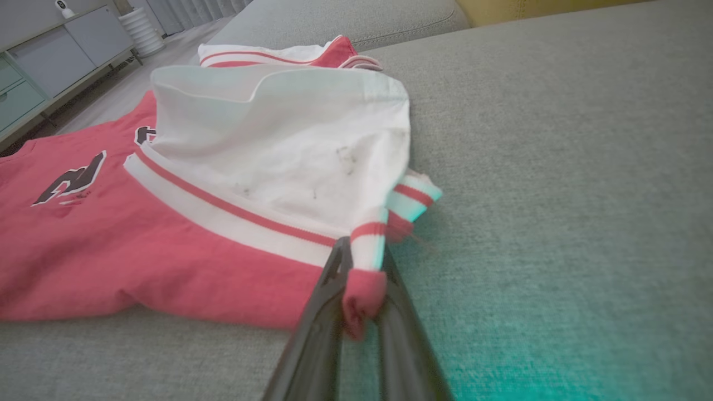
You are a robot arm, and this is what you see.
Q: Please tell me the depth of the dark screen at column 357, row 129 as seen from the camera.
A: dark screen not visible
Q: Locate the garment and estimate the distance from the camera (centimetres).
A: column 167, row 251, 10.4 centimetres
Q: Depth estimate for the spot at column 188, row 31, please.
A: 294.1 centimetres
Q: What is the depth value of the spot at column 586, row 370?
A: 6.9 centimetres
